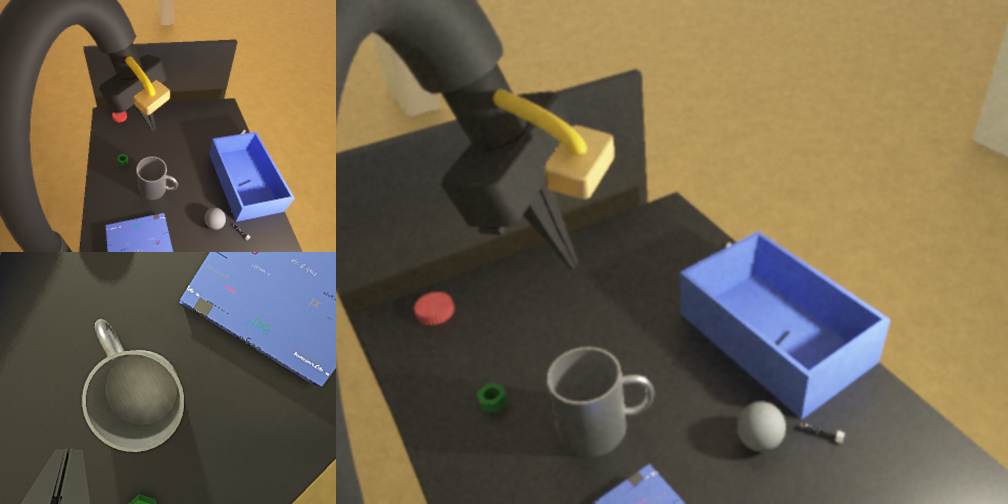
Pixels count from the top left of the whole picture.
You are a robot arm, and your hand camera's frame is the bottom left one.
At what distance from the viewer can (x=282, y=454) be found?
40.1 centimetres

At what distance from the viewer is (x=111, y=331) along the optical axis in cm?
35.5

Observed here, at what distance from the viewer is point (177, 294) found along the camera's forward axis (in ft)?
1.274

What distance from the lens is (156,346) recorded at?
392 mm

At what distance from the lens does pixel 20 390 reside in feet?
1.296

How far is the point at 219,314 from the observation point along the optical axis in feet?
1.205

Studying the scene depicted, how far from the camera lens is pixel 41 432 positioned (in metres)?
0.399

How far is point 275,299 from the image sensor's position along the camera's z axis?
367mm
